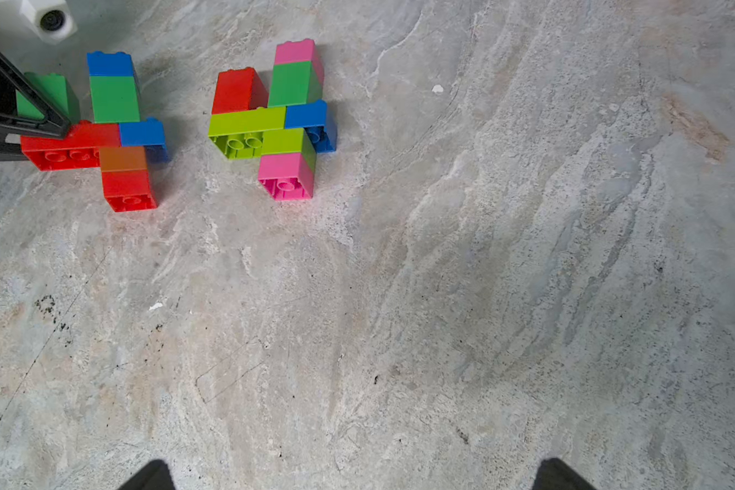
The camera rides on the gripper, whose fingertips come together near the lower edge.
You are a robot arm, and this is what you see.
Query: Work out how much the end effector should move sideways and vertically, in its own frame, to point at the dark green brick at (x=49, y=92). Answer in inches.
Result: left 9 inches, then up 3 inches
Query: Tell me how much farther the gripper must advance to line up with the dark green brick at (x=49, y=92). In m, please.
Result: 0.25 metres
